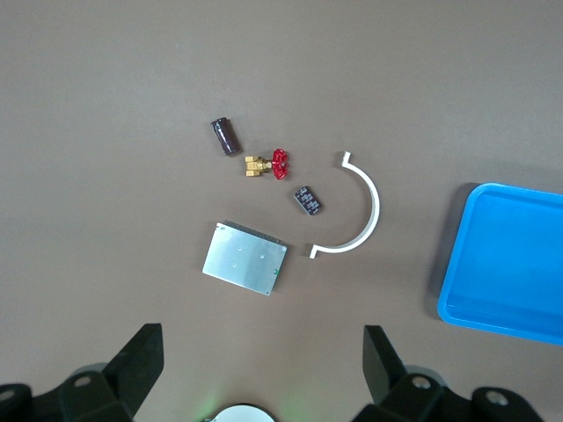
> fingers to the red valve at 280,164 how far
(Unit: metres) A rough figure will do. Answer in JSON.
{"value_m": 0.43}
